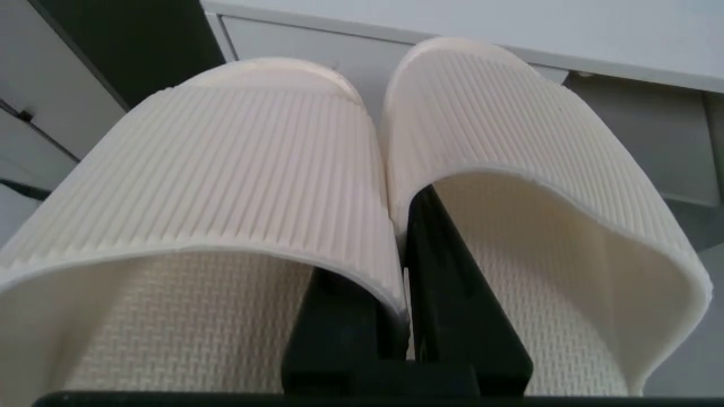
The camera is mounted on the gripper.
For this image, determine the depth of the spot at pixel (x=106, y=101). 0.453 m
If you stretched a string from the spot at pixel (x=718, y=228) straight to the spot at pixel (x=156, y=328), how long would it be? 0.584 m
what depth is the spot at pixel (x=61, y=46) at 0.396 m
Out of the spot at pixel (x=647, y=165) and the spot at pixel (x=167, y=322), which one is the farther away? The spot at pixel (x=647, y=165)
